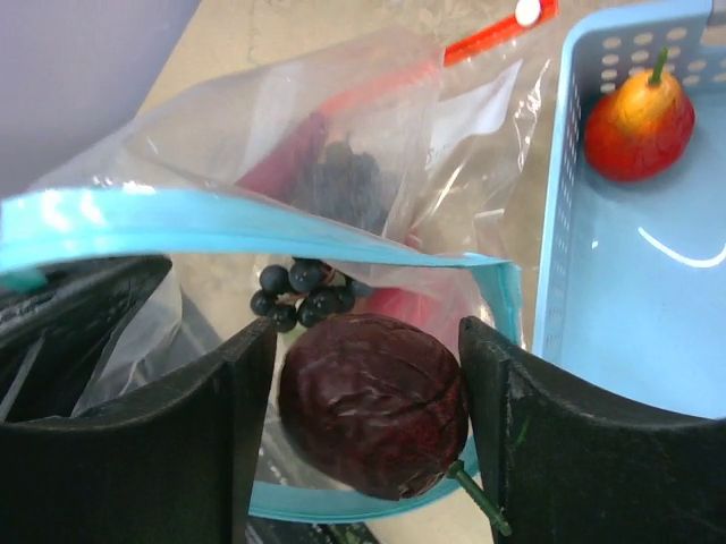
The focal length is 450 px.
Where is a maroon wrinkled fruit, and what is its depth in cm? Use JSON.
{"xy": [374, 421], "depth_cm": 11.5}
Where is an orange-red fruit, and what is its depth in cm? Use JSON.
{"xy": [638, 113], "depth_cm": 22.9}
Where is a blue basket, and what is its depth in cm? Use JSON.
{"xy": [613, 341], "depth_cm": 28.6}
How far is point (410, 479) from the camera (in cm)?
11.9
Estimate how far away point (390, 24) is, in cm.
37.9
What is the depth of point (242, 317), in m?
0.430
